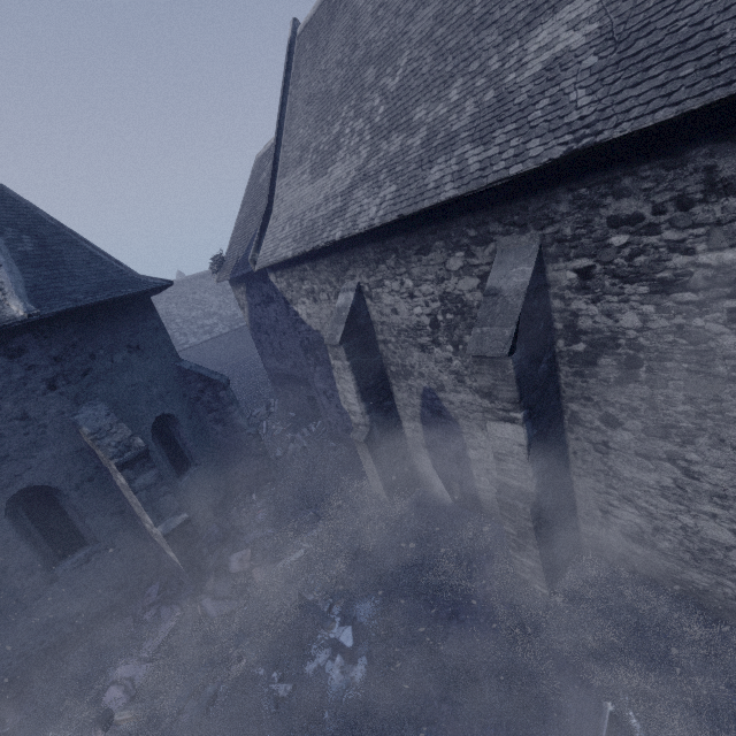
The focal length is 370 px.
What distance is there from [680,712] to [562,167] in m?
6.80

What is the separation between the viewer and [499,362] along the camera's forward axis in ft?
16.5

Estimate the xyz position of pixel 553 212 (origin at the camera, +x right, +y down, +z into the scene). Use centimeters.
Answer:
(239, -200, 473)

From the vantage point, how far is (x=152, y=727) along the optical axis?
626cm

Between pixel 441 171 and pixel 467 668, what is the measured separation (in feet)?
24.8

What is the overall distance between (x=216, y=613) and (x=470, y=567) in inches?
216

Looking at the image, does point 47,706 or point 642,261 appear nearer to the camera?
point 642,261

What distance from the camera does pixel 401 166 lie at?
641 cm

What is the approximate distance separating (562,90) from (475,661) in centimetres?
790

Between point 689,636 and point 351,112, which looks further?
point 351,112

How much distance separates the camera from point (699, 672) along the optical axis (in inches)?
193

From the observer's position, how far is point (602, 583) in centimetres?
602

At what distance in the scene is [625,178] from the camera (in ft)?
13.2

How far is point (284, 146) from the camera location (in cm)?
1153

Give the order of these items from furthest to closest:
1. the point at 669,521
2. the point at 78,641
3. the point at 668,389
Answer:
the point at 78,641
the point at 669,521
the point at 668,389

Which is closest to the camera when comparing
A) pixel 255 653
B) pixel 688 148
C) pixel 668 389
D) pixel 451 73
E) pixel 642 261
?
pixel 688 148

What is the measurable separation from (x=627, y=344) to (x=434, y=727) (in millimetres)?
6029

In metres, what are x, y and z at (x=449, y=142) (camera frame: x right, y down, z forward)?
(1.22, -3.41, 5.55)

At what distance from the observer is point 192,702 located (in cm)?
660

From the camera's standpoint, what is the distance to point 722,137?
3377mm

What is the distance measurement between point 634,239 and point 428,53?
5040 mm

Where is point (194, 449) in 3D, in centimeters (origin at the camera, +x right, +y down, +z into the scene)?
(-508, 238, 1080)
